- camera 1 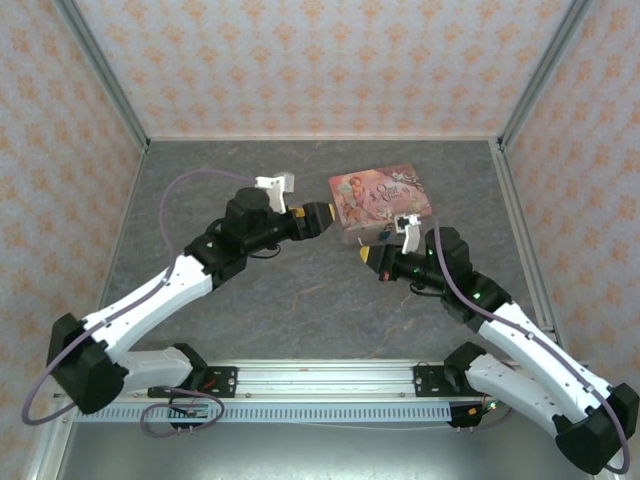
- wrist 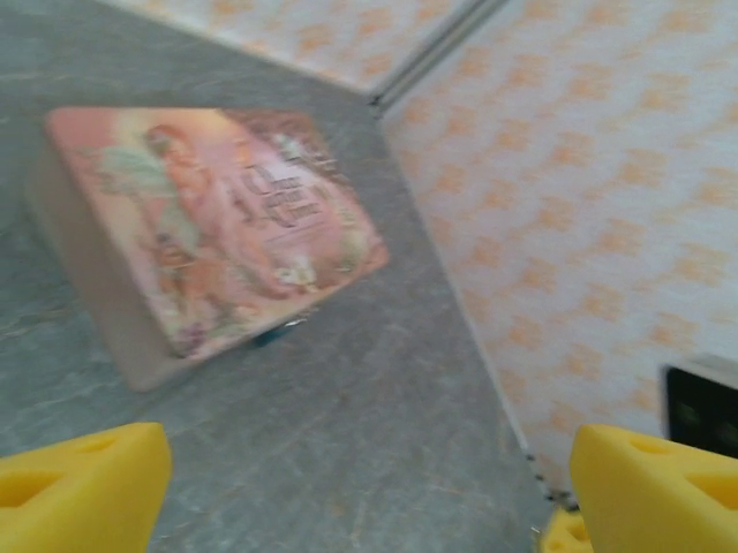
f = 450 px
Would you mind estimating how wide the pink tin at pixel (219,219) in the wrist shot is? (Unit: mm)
180 millimeters
